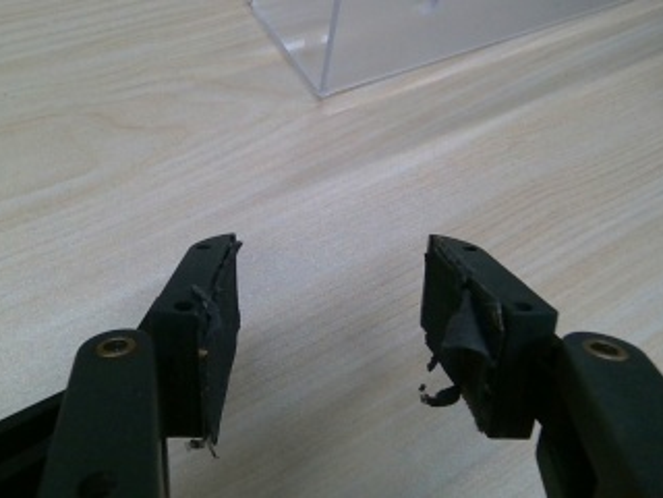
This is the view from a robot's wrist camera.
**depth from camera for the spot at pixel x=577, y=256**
15.3 cm.

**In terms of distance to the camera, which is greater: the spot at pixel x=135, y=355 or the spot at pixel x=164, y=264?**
The spot at pixel x=164, y=264.

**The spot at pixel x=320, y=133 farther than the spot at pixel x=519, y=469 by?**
4.5 cm.

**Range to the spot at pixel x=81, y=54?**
16.4 cm.

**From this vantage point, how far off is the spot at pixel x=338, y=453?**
11.3 cm.

